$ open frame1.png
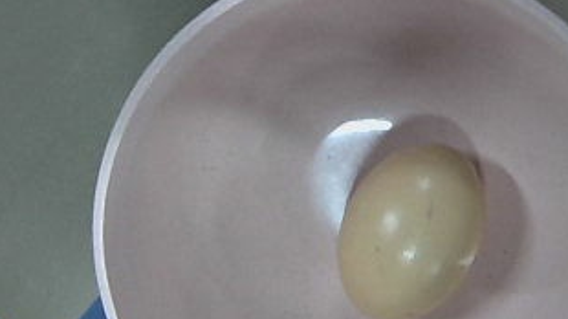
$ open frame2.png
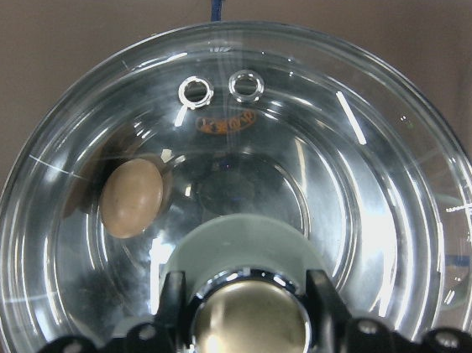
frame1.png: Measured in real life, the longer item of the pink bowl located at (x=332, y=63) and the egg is the pink bowl.
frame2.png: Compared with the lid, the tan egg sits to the left in the photo.
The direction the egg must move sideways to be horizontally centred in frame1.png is left.
